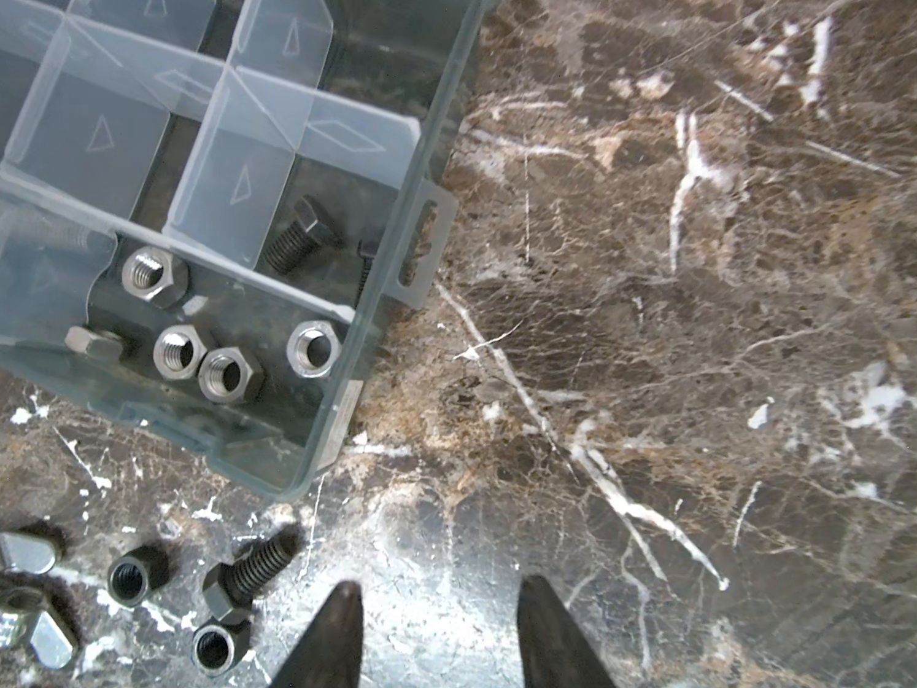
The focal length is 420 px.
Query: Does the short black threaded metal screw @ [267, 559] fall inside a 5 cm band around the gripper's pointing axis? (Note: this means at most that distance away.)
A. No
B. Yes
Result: A.
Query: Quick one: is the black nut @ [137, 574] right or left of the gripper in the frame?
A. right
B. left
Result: B.
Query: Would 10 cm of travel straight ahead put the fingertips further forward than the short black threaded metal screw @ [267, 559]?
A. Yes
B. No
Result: A.
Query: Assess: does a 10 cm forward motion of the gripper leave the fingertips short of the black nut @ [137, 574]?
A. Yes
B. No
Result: B.
